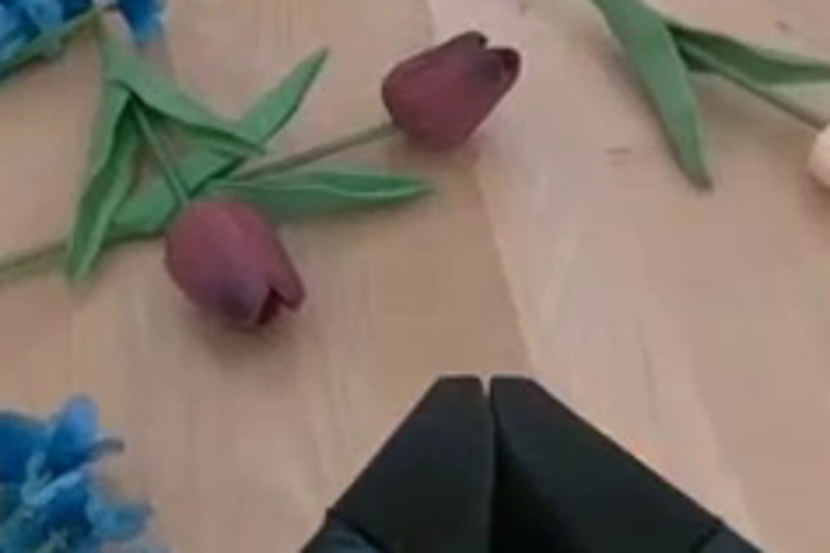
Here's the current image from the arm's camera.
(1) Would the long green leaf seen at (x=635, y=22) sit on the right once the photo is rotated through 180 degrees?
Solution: No
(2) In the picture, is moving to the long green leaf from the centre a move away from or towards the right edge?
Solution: Towards
